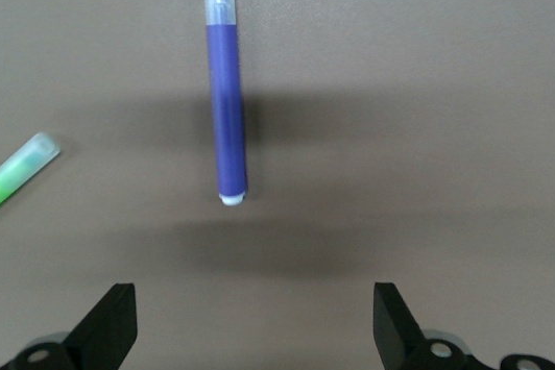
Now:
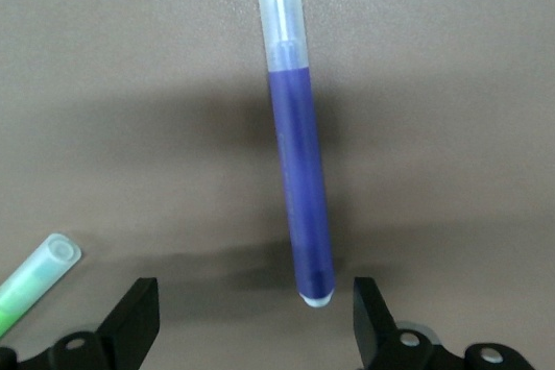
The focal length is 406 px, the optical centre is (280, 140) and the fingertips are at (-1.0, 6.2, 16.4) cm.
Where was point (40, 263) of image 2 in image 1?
[29, 153]
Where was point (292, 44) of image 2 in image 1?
[223, 6]
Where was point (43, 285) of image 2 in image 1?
[30, 170]
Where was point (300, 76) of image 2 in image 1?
[228, 30]
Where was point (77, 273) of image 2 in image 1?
[56, 164]
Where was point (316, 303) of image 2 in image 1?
[229, 200]
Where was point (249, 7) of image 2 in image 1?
out of view
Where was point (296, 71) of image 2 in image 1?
[225, 26]
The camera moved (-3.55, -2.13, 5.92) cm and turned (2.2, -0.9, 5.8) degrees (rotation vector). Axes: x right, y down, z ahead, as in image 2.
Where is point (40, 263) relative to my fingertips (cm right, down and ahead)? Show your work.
In image 1: (29, 153)
Lens distortion: small
With the camera's turn undone = (29, 153) rotated by (-2.2, 0.9, -5.8) degrees = (40, 193)
Disparity in y = 193 - 263 = -70 px
Pixels from centre = 193 - 140 = 53 px
Depth = (focal length · move down - pixels from centre · move ahead) / disparity = (406 · (-2.13) - 53 · 5.92) / (-70) = (-864.78 - 313.76) / (-70) = -1178.54 / (-70) = 16.8 cm
Right of the camera = (x - centre x) · depth / focal length = (40 - 280) · 16.8 / 406 = -9.9 cm
Down from the camera = (y - centre y) · depth / focal length = (263 - 140) · 16.8 / 406 = 5.1 cm
From the fingertips = (right, down, depth) - fingertips = (-9.9, 5.1, 16.8) - (-1.0, 6.2, 16.4) = (-8.9, -1.1, 0.4) cm
Would the fingertips close on that exact spot? no
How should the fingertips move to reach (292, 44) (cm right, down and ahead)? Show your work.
In image 1: (223, 6)
Lens distortion: small
With the camera's turn undone = (223, 6) rotated by (-2.2, 0.9, -5.8) degrees = (218, 29)
Disparity in x = 218 - 292 = -74 px
Pixels from centre = 218 - 280 = -62 px
Depth = (focal length · move right - pixels from centre · move ahead) / disparity = (406 · (-3.55) - (-62) · 5.92) / (-74) = (-1441.3 - (-367.04)) / (-74) = -1074.26 / (-74) = 14.5 cm
Right of the camera = (x - centre x) · depth / focal length = (292 - 280) · 14.5 / 406 = 0.4 cm
Down from the camera = (y - centre y) · depth / focal length = (44 - 140) · 14.5 / 406 = -3.4 cm
From the fingertips = (right, down, depth) - fingertips = (0.4, -3.4, 14.5) - (-1.0, 6.2, 16.4) = (1.4, -9.6, -1.9) cm
Would the fingertips close on that exact spot? no
